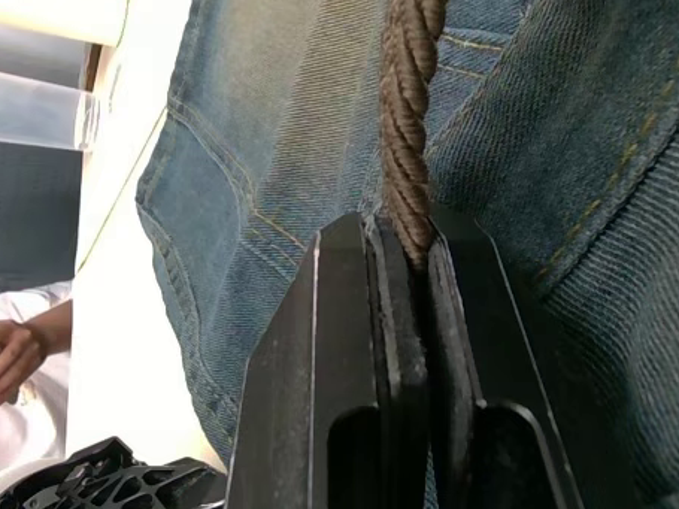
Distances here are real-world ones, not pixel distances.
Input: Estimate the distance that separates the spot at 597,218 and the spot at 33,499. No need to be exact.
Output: ~21 centimetres
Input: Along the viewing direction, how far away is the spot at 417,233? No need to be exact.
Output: ~8 centimetres
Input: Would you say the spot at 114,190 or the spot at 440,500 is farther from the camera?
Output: the spot at 114,190
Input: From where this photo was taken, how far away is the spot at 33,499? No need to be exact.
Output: ~21 centimetres
